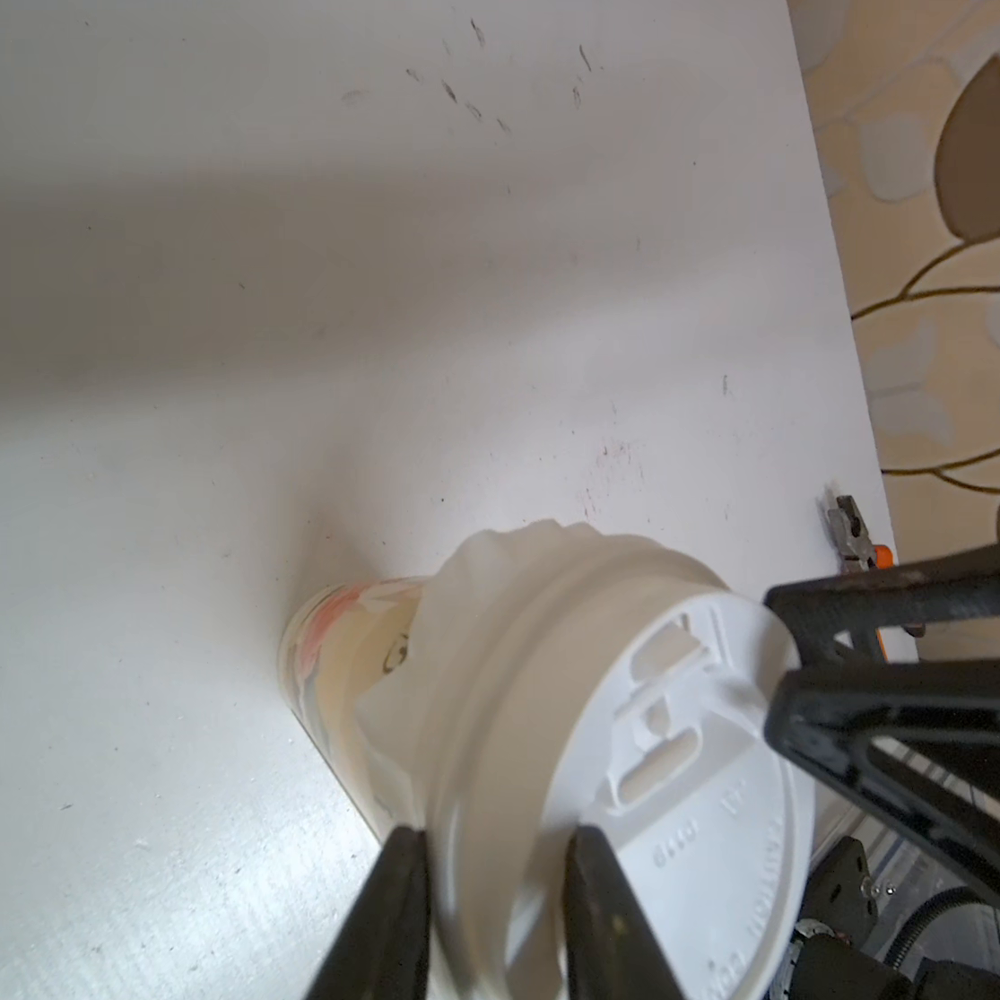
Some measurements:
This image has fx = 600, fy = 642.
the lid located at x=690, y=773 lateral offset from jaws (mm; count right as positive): +34
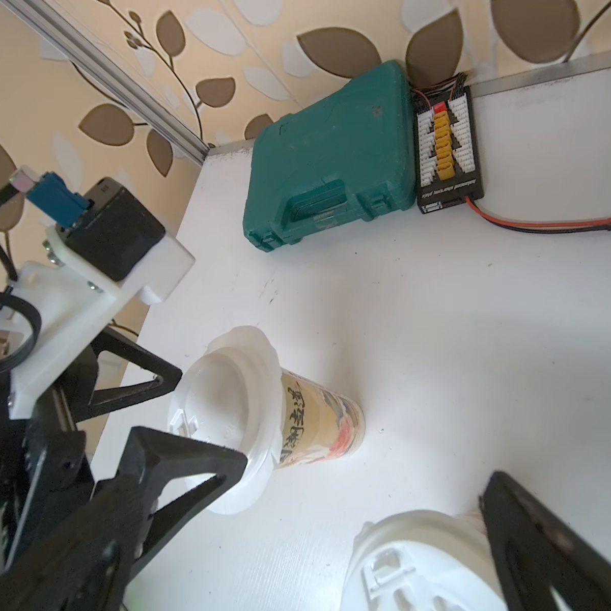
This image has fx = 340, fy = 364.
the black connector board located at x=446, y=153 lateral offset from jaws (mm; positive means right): +155
